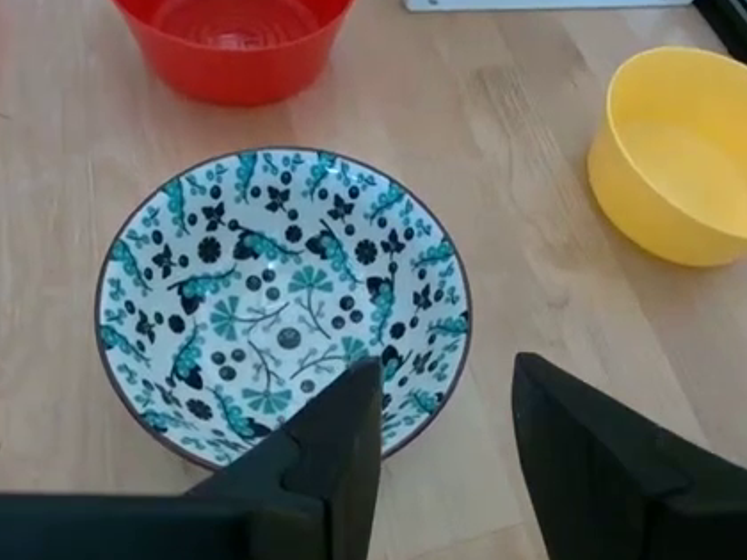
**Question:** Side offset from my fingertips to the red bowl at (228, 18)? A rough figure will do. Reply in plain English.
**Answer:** It comes to 0.10 meters to the left.

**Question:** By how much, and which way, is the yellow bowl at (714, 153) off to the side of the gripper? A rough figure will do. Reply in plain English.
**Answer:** Should be 0.17 meters to the right.

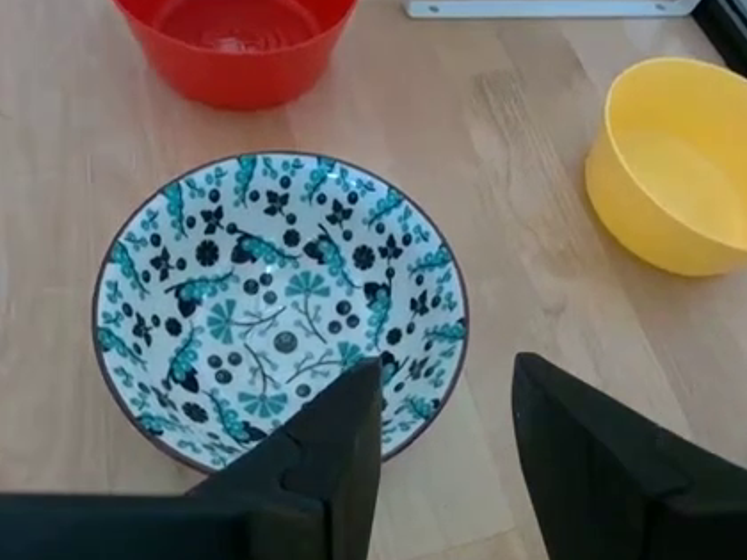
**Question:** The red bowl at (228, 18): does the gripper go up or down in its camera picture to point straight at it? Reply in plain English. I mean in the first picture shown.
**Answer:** Head up to aim at the red bowl at (228, 18).

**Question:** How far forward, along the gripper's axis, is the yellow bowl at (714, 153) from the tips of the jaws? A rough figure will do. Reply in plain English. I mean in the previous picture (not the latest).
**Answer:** That'd be 0.23 meters.

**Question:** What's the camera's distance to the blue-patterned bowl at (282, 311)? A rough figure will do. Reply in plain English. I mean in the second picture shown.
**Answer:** The depth is 0.23 meters.

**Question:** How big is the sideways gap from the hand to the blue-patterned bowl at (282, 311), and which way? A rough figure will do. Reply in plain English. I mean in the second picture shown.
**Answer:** 0.05 meters to the left, roughly.

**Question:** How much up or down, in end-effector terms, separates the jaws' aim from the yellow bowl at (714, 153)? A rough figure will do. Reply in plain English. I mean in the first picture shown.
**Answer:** Approximately 0.01 meters up.

